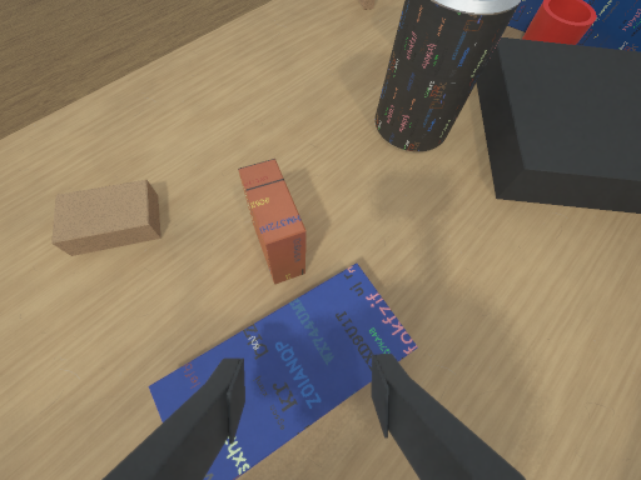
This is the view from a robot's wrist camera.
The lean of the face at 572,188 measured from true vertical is 0°.
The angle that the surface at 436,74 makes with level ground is 90°.
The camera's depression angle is 64°.
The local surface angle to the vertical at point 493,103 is 0°.
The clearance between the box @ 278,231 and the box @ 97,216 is 6.6 centimetres.
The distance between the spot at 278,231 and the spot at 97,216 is 13.6 centimetres.
